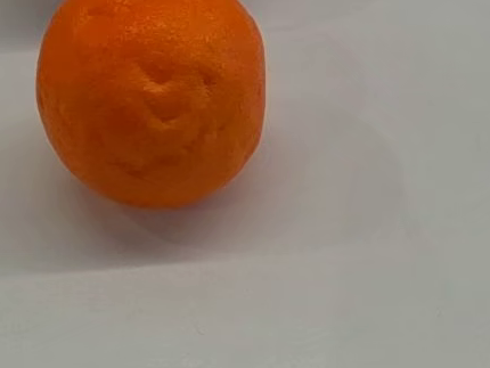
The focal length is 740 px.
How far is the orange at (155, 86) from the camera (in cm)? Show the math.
Physical span ≈ 7.0 cm
Edge pixels: (35, 86), (264, 86)
Span in the image = 264 − 35 = 229 px
Depth = focal length × physical span ÷ span in the image = 740 × 7.0 ÷ 229 = 22.6 cm
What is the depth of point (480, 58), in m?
0.301
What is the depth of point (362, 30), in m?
0.319
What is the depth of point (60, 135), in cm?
22.3
